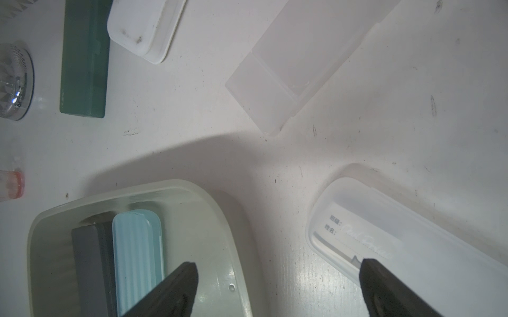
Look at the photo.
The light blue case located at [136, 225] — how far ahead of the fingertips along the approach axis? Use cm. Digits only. 11
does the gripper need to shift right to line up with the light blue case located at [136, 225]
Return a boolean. False
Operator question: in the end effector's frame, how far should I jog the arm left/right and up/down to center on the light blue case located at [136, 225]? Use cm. left: 17, then down: 9
